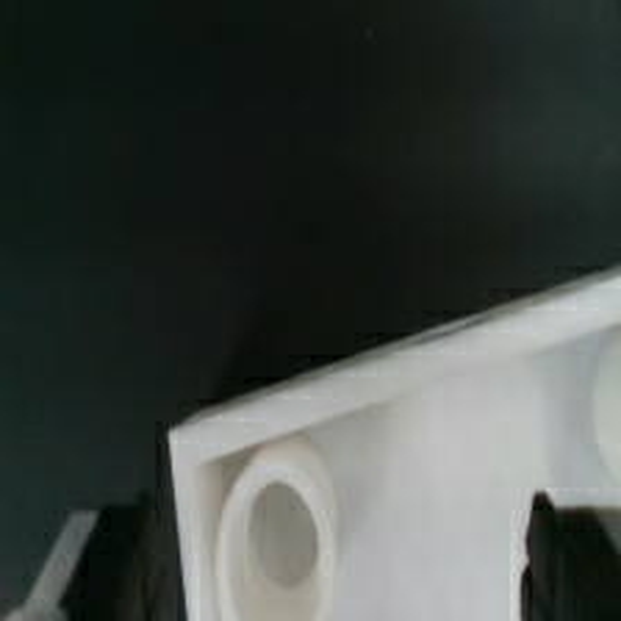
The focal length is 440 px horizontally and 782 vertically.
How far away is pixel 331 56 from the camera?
0.146 m

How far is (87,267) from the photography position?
0.500ft

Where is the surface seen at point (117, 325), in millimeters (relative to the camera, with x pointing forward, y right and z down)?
(151, -68, 4)

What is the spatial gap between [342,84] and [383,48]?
0.015 m

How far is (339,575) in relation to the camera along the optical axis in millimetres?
145

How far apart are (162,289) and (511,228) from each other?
11.6cm

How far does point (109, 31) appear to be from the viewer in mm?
152

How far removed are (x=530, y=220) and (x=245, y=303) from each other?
94mm

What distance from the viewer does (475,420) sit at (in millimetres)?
142

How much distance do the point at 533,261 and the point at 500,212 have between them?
0.54 inches

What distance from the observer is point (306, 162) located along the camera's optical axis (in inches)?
5.76

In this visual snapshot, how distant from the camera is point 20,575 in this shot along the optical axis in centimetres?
15.4

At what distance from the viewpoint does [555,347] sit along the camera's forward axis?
0.141 m

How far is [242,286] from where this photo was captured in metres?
0.148

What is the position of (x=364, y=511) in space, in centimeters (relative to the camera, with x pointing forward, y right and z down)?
(14.5, 1.6, 3.8)

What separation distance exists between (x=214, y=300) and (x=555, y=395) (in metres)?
0.113

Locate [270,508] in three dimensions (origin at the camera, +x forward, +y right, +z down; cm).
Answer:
(14.7, -1.5, 3.8)

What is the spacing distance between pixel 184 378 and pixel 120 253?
0.033 meters
